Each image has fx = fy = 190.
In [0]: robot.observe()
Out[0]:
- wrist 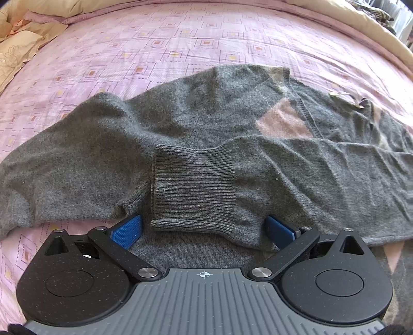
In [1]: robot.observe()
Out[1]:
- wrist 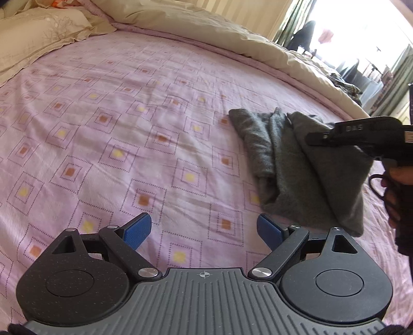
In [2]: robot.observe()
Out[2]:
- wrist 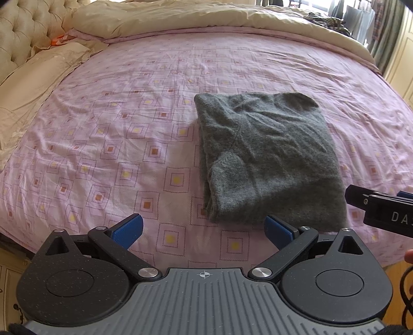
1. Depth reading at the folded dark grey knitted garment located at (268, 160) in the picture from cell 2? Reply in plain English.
It's roughly 23.5 cm from the lens.
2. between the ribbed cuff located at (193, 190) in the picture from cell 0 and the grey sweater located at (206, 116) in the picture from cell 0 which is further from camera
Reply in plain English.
That would be the grey sweater.
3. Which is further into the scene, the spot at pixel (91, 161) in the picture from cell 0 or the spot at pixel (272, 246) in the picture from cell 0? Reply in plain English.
The spot at pixel (91, 161) in the picture from cell 0 is the farther one.
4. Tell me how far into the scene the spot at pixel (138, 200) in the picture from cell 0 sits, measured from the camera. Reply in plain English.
Estimated at 13.9 cm.
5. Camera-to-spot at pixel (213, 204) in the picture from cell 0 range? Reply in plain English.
It's about 14.3 cm away.
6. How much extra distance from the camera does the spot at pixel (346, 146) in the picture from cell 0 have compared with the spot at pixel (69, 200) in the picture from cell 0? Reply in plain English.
Depth difference is 2.5 cm.
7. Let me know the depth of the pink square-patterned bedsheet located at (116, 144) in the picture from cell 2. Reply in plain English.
It's 30.2 cm away.
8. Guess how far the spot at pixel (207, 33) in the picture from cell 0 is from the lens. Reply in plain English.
27.4 cm.
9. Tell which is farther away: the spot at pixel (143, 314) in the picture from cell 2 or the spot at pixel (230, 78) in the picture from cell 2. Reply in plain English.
I think the spot at pixel (230, 78) in the picture from cell 2.
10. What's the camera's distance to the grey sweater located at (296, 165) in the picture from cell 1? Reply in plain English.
I'd say 25.0 cm.
